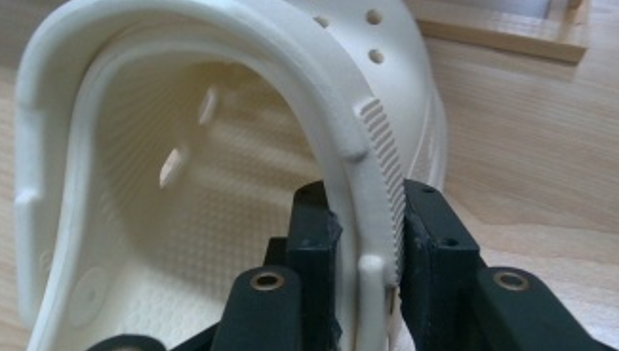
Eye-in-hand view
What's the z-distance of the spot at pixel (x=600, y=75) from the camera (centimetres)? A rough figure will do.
Close to 20 cm.
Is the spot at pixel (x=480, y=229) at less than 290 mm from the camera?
yes
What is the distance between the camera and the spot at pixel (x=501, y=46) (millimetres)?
The depth is 221 mm.
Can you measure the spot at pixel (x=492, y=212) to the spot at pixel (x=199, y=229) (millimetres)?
123 mm or so.
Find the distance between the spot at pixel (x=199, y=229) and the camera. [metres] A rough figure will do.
Estimated at 0.18 m.
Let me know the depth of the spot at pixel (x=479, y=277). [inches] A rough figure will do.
I'd estimate 3 in.
